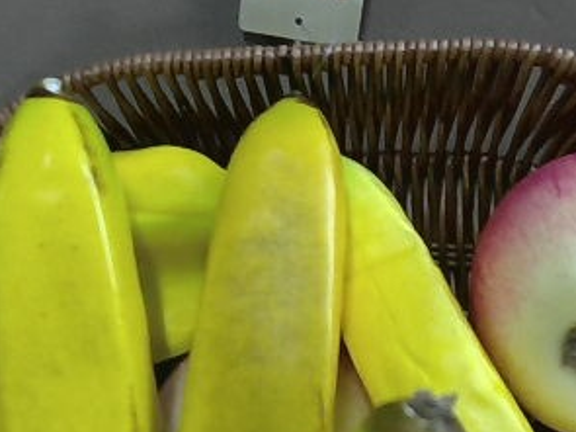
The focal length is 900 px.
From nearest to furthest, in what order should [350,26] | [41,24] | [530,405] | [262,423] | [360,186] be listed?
[262,423], [530,405], [360,186], [350,26], [41,24]

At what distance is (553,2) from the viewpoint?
307mm

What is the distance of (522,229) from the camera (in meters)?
0.242

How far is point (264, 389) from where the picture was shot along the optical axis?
22.1cm

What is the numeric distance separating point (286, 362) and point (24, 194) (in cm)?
7.8

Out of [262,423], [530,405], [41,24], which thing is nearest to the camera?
[262,423]

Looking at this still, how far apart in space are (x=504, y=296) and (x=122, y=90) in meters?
0.136

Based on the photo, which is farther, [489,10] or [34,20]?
[34,20]

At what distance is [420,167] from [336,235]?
80mm

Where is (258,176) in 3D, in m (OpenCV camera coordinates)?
(-0.008, -0.010, 0.240)

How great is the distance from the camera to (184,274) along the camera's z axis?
0.875 ft

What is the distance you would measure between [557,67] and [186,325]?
0.134 m

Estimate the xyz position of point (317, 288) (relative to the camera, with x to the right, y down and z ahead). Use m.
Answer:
(0.007, 0.018, 0.227)

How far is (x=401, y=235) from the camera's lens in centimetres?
25.9

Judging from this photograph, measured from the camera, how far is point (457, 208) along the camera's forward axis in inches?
12.08

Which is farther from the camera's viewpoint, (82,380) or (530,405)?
(530,405)

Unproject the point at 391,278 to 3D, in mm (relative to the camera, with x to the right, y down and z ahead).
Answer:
(29, 17, 252)

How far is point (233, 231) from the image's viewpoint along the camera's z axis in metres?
0.236

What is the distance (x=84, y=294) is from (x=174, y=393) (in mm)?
44

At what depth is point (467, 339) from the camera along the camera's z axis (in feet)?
0.782

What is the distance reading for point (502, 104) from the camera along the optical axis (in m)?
0.283

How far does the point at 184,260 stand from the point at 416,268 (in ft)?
0.222

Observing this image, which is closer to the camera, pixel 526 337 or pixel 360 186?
pixel 526 337
